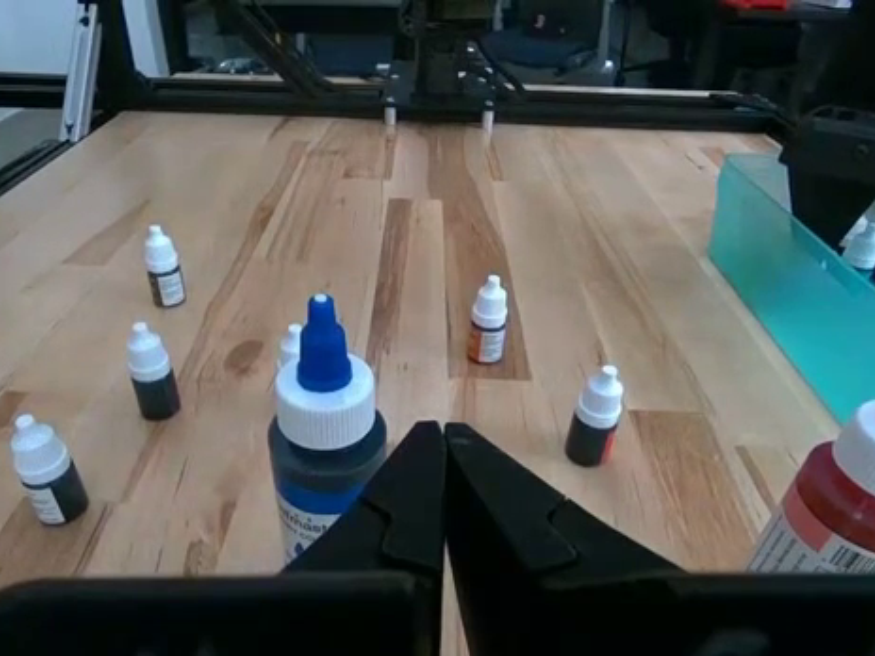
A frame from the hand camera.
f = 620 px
### To carry something from the pink bottle at 866,515 over to the blue-capped bottle at 327,426, which direction in the camera image does the arm travel, left or right?
left

### From the viewpoint of someone facing the lens, which side is the blue-capped bottle at 327,426 on when compared to the pink bottle at 866,515, right or left?
right

